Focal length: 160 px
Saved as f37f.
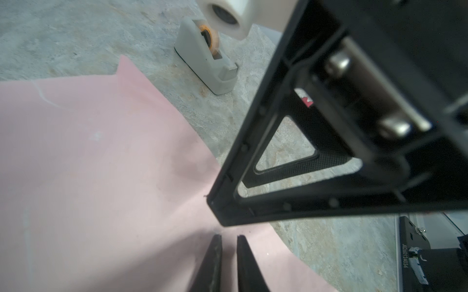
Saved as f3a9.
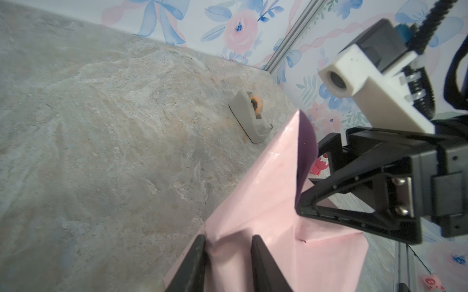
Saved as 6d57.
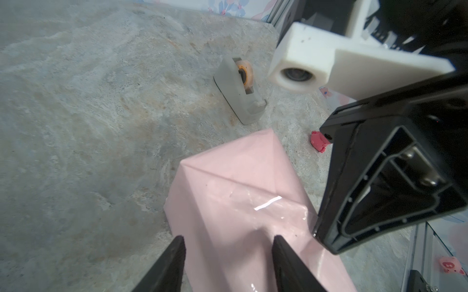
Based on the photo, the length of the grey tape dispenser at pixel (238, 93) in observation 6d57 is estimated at 12.0 centimetres.
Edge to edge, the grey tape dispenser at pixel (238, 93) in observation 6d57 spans 6.1 centimetres.
